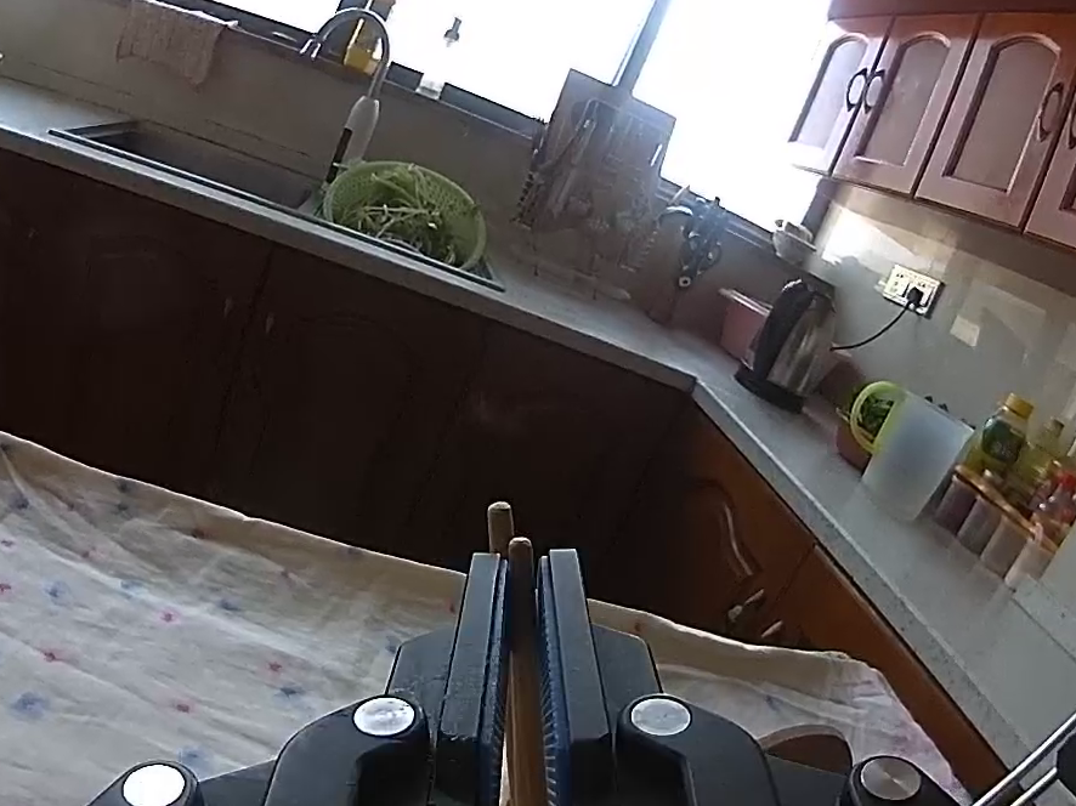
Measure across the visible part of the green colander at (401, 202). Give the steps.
Real size ≈ 30.3 cm
Edges: (335, 179), (486, 233)
Apparent size = √((486 - 335)² + (233 - 179)²) = 160 px
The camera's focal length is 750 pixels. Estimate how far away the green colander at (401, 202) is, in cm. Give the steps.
Distance from the camera = focal length × real size / apparent size = 750 × 30.3 / 160 = 142.0 cm
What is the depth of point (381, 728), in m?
0.076
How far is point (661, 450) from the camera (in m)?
1.263
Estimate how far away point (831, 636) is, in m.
0.750
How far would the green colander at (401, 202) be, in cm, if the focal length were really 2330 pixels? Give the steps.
Distance from the camera = focal length × real size / apparent size = 2330 × 30.3 / 160 = 441.2 cm
